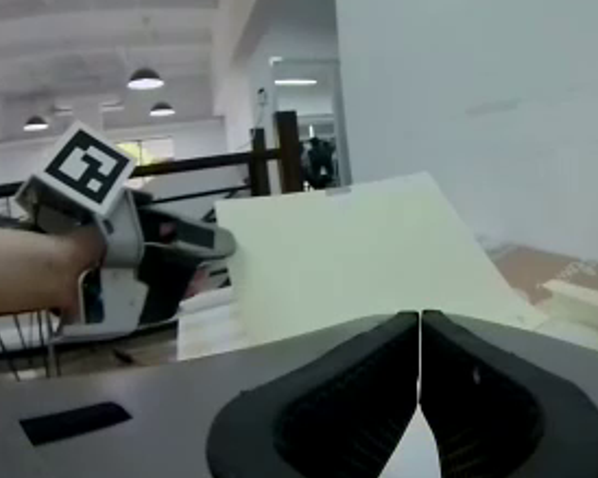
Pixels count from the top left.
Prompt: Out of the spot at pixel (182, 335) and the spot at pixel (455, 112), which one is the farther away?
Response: spot at pixel (455, 112)

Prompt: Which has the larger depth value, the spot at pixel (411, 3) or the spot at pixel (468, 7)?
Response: spot at pixel (411, 3)

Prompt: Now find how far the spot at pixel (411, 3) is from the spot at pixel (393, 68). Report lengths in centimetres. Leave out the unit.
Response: 19.1

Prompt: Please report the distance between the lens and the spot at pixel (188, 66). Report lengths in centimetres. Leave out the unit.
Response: 522.0

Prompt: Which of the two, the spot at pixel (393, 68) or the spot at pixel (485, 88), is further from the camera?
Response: spot at pixel (393, 68)

